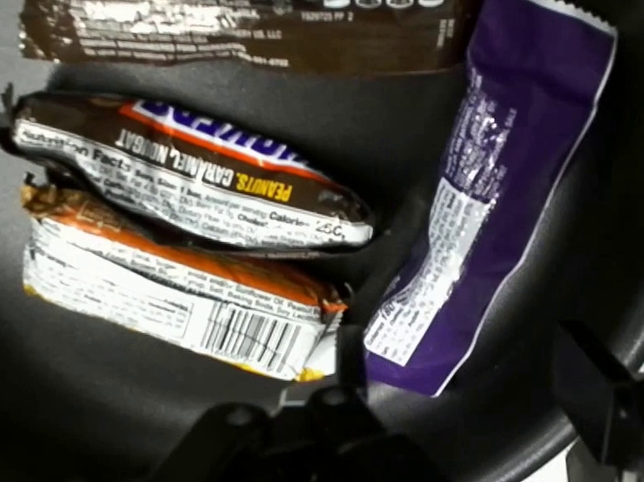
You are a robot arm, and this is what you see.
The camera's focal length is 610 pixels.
How far should the jaws open to grab the brown peanut-caramel bar located at (201, 180)?
A: 20 millimeters
B: 37 millimeters
C: 11 millimeters
D: 6 millimeters
B: 37 millimeters
If you measured the brown peanut-caramel bar located at (201, 180) with a tape, what would you get along its longest side?
A: 110 millimeters
B: 24 millimeters
C: 11 millimeters
D: 52 millimeters
A: 110 millimeters
the brown peanut-caramel bar located at (201, 180) vs the dark brown bar located at (252, 38), which is further away
A: the dark brown bar
B: the brown peanut-caramel bar
B: the brown peanut-caramel bar
Please estimate how far the purple-wrapped bar located at (518, 168) lies from the dark brown bar located at (252, 38).
A: 84 millimeters
B: 173 millimeters
A: 84 millimeters
